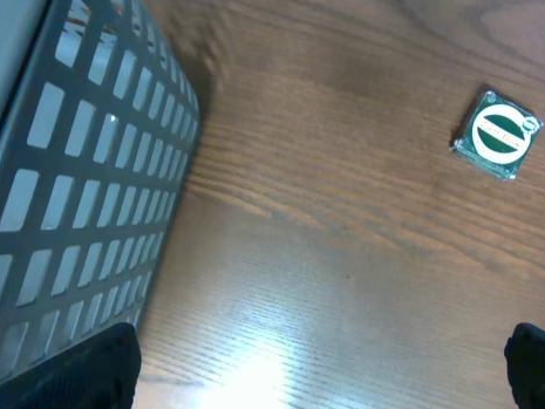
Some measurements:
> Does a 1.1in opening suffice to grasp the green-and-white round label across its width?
nope
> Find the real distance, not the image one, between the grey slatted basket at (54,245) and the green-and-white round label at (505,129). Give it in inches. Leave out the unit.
14.3
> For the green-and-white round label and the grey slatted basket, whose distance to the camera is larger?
green-and-white round label
